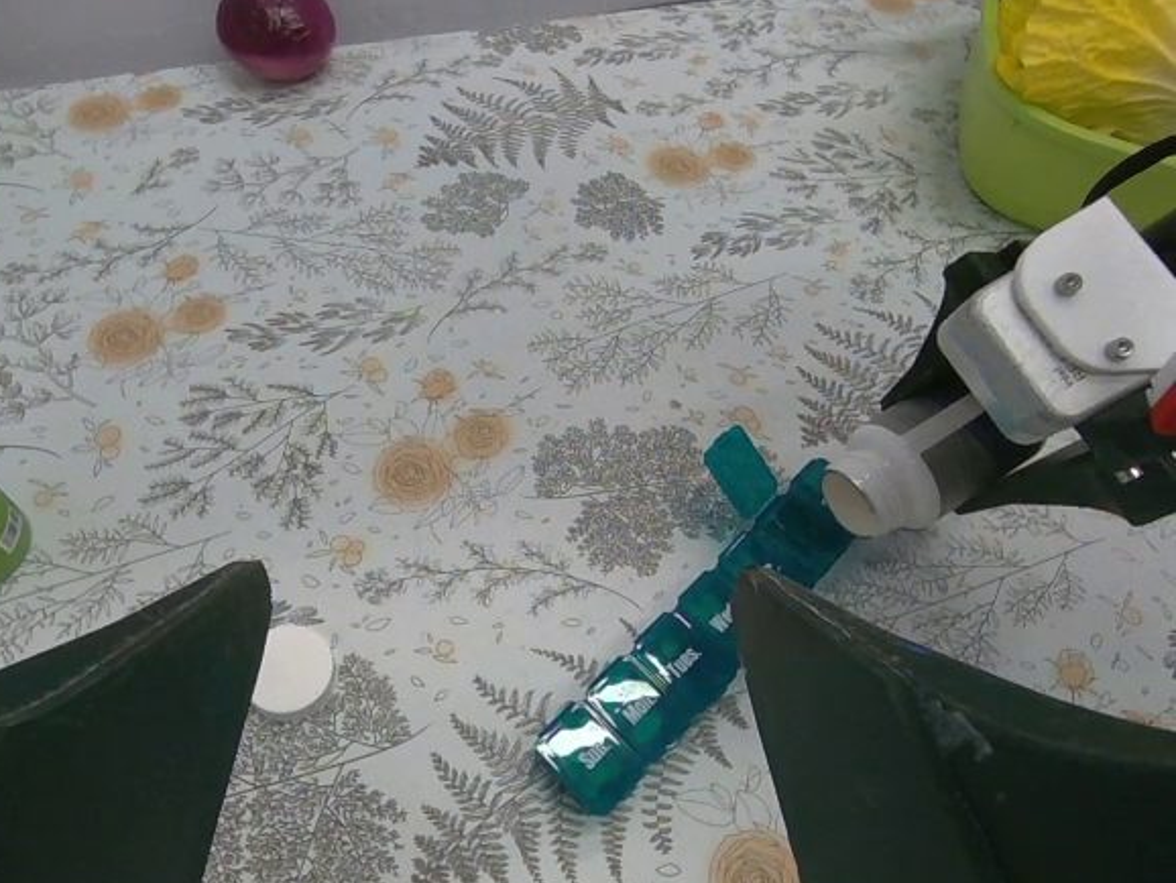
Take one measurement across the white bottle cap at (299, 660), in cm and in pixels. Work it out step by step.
True size ≈ 4.0 cm
Edge pixels: (286, 719), (308, 626)
Size in the image = sqrt((308 - 286)^2 + (719 - 626)^2) = 96 px
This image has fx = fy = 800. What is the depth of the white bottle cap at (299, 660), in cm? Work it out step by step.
Distance = focal length * true size / size in the image = 800 * 4.0 / 96 = 33.3 cm
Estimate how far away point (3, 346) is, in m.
0.428
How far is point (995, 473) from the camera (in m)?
0.325
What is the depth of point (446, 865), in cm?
31.2
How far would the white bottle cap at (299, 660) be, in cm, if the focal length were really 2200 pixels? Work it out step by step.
Distance = focal length * true size / size in the image = 2200 * 4.0 / 96 = 91.7 cm
